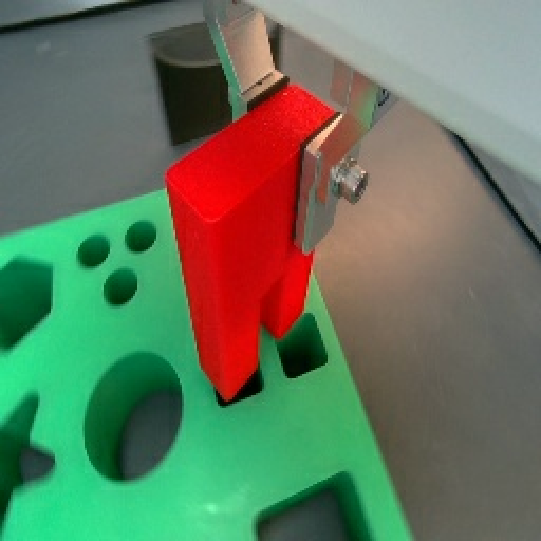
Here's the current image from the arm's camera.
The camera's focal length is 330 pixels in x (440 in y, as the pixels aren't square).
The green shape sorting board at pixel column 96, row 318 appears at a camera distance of 8 inches.
